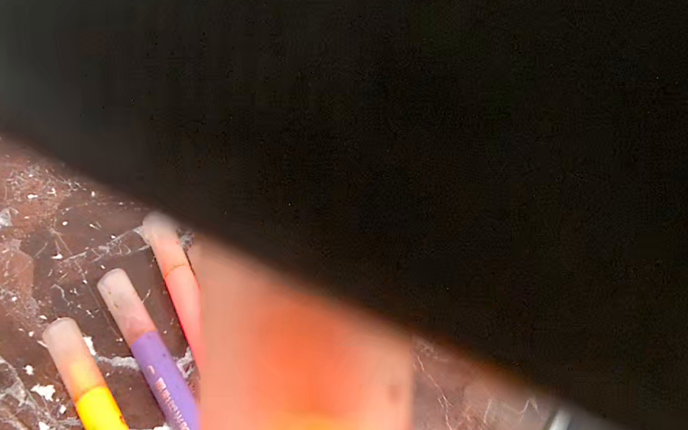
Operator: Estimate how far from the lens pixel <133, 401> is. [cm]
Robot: 23.3 centimetres.
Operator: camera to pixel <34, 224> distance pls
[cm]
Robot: 26.7 centimetres.
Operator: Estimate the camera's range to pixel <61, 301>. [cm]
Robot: 24.7 centimetres.
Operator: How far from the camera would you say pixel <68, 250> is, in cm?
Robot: 26.6 centimetres.
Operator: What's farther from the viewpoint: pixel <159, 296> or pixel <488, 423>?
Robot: Pixel <488, 423>.
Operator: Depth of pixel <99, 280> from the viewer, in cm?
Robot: 26.3 centimetres.
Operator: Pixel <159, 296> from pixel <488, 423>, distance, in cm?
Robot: 21.0 centimetres.
